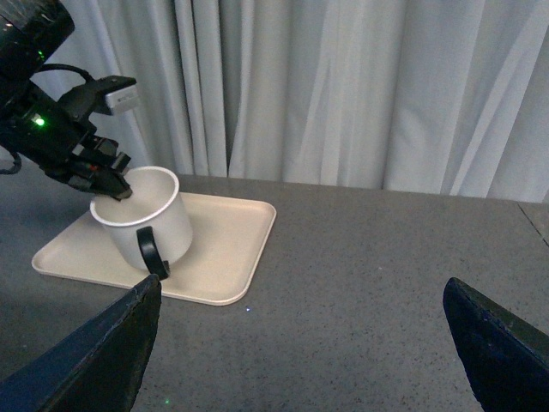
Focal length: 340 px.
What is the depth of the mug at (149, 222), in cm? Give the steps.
Physical span ≈ 9.0 cm
Edges: (117, 246), (181, 199)
Span in pixels = √((181 − 117)² + (246 − 199)²) = 79 px
Distance from the camera = focal length × physical span ÷ span in pixels = 340 × 9.0 ÷ 79 = 38.7 cm
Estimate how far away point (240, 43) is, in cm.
52.9
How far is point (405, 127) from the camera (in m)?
0.543
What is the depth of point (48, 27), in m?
0.284
